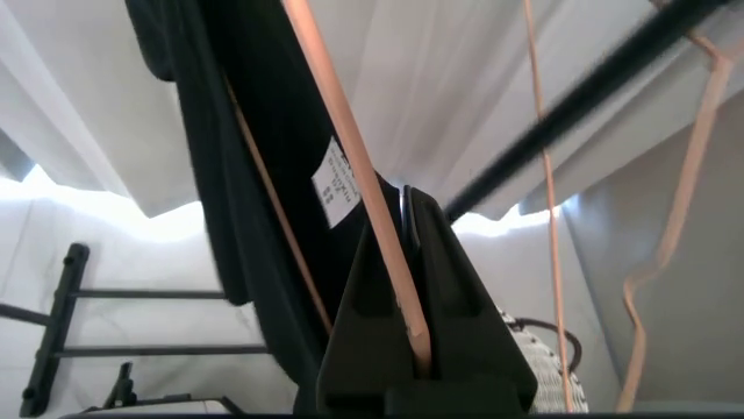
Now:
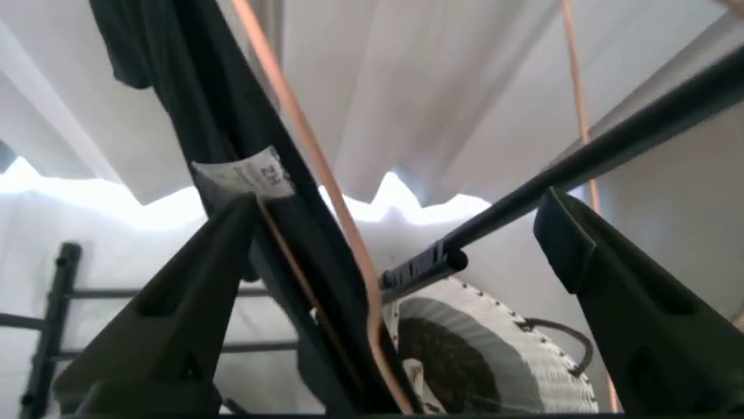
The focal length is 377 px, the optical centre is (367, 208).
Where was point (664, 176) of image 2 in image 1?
[656, 188]
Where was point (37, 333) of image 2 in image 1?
[43, 329]
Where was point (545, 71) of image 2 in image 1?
[532, 82]
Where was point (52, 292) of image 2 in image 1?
[59, 290]
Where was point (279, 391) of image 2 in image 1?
[277, 394]
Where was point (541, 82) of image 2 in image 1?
[528, 92]
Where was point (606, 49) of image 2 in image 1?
[587, 62]
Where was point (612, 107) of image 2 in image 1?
[599, 119]
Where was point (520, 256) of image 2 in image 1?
[517, 267]
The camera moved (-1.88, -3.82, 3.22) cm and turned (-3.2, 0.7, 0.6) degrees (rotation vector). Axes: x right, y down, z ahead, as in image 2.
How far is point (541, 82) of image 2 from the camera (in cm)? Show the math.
Match in image 1: (528, 92)
Lens distortion: small
Corrected for the turn = (528, 92) rotated by (3.2, -0.7, -0.6) degrees = (524, 67)
Parallax in x = 524 − 541 = -17 px
Pixels from centre = 524 − 367 = 157 px
Depth = (focal length × move right − pixels from centre × move ahead) ÷ parallax = (377 × (-1.88) − 157 × 3.22) ÷ (-17) = (-708.76 − 505.54) ÷ (-17) = -1214.3 ÷ (-17) = 71.4 cm
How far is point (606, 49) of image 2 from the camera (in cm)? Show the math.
Match in image 1: (587, 62)
Lens distortion: small
Corrected for the turn = (587, 62) rotated by (3.2, -0.7, -0.6) degrees = (584, 36)
Parallax in x = 584 − 606 = -22 px
Pixels from centre = 584 − 367 = 217 px
Depth = (focal length × move right − pixels from centre × move ahead) ÷ parallax = (377 × (-1.88) − 217 × 3.22) ÷ (-22) = (-708.76 − 698.74) ÷ (-22) = -1407.5 ÷ (-22) = 64.0 cm
